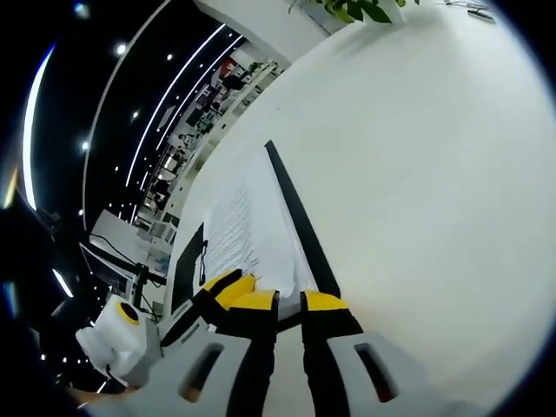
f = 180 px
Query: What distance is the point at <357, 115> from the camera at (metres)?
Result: 0.190 metres
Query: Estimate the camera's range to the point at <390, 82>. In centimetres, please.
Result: 16.8 centimetres
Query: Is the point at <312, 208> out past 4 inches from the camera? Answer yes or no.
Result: yes
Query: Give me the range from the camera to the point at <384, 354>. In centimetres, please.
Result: 4.5 centimetres
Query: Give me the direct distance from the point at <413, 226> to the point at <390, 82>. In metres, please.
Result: 0.201 metres
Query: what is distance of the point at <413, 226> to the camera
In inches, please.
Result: 4.0 inches
